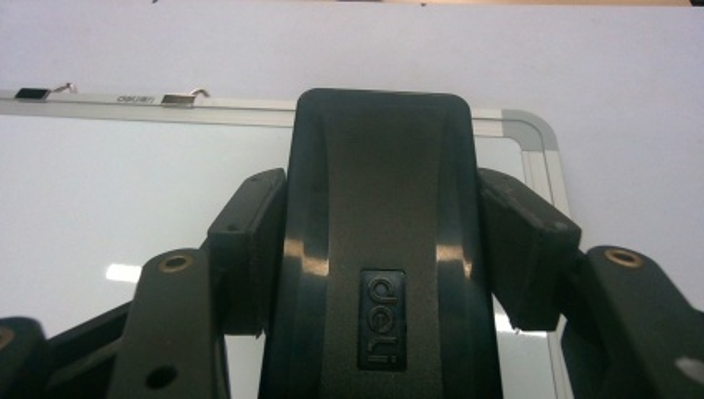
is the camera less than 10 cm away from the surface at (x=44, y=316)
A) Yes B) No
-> B
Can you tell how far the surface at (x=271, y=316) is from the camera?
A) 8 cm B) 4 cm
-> A
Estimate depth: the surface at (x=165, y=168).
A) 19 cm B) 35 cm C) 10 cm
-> A
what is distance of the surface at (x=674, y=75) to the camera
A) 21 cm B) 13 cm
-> A
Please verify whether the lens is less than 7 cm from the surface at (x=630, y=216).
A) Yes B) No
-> B
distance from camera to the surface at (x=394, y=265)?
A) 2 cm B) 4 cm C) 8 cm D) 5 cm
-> C
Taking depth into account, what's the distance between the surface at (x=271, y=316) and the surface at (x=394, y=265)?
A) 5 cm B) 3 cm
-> B
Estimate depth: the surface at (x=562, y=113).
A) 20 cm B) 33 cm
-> A
